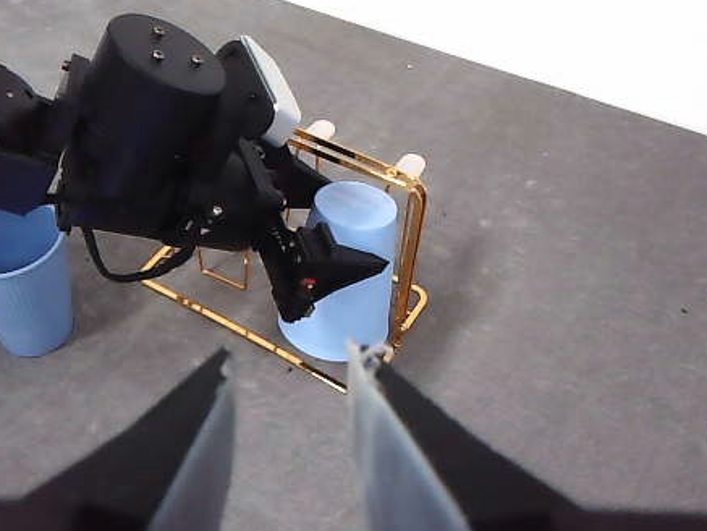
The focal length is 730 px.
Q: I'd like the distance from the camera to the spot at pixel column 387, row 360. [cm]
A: 58.0 cm
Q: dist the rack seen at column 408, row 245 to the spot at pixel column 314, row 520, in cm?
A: 19.8 cm
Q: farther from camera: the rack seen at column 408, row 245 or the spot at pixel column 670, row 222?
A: The spot at pixel column 670, row 222
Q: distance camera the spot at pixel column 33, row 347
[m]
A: 0.549 m
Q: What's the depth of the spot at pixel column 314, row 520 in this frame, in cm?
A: 49.8 cm
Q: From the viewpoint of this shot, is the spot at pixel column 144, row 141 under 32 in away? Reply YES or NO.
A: YES
